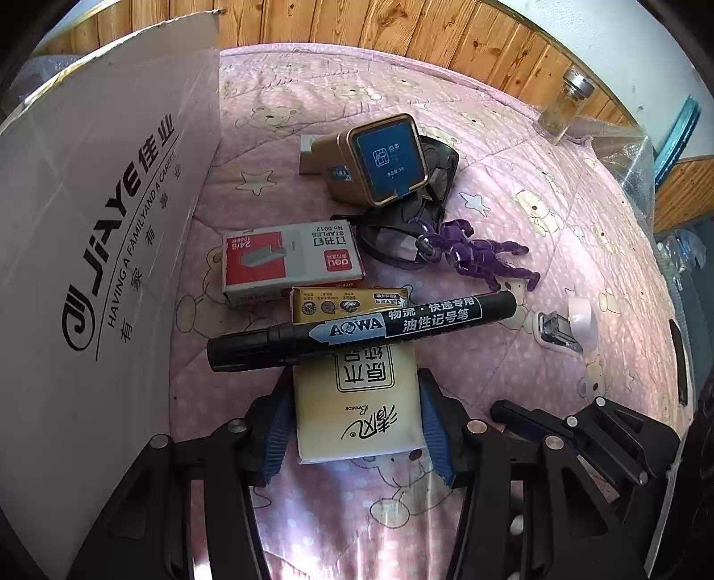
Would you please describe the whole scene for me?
A black gripper is holding a cream-coloured pack, with a black marker lying across the top of it. Around it are a red and white staples box, a purple figure and a gold-coloured device with a blue screen. A large white box with black lettering stands on the left, and wooden panelling runs along the back.
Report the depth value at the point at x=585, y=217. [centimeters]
27.2 cm
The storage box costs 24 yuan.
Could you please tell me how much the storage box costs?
24 yuan
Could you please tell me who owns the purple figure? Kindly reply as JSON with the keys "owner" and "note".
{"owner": null, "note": "The photo does not show who owns the purple figure, so I can't tell."}
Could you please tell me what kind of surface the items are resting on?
They are resting on a pink quilted fabric with a pattern of bears and stars.
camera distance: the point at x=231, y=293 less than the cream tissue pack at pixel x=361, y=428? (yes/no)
no
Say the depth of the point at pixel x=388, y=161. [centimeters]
13.6 cm
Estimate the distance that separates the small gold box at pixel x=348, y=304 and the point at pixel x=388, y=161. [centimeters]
8.3 cm
